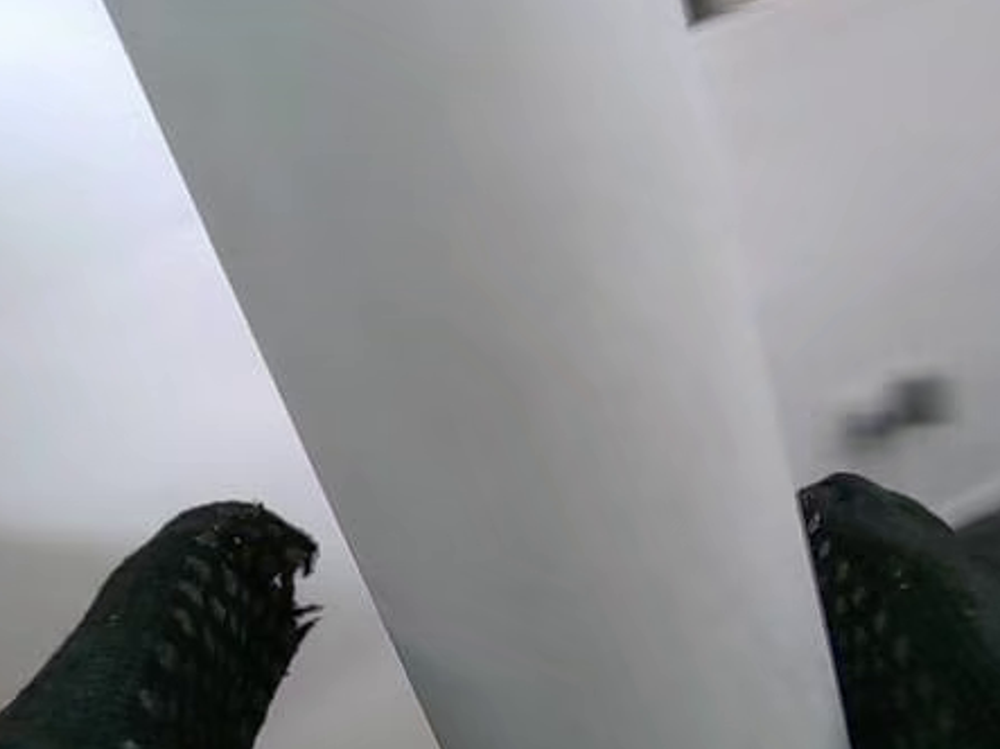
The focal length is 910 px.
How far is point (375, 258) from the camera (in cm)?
5.9
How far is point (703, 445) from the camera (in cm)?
6.2
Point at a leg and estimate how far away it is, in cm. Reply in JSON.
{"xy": [495, 477], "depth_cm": 6.4}
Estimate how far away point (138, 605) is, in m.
0.073
